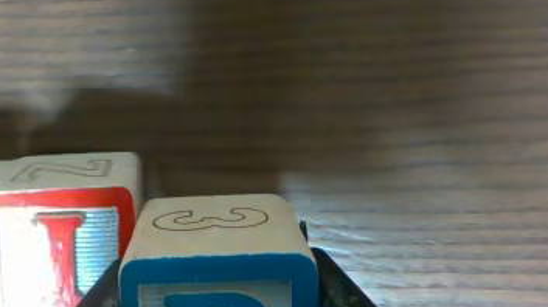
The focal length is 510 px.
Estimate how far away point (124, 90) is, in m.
0.12
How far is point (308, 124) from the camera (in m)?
0.12
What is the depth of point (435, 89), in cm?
11.5
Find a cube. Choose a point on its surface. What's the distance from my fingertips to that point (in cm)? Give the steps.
Where the fingertips would meet: pixel (205, 302), depth ~ 9.5 cm
Cube: pixel (219, 272), depth ~ 7.5 cm
Forward = object depth - fingertip depth = 7.5 - 9.5 = -2.0 cm
Right of the fingertips ~ 0.2 cm
Down from the fingertips ~ -1.2 cm
Total distance = sqrt(forward**2 + right**2 + down**2) = sqrt((-2.0)**2 + 0.2**2 + (-1.2)**2) = 2.3 cm
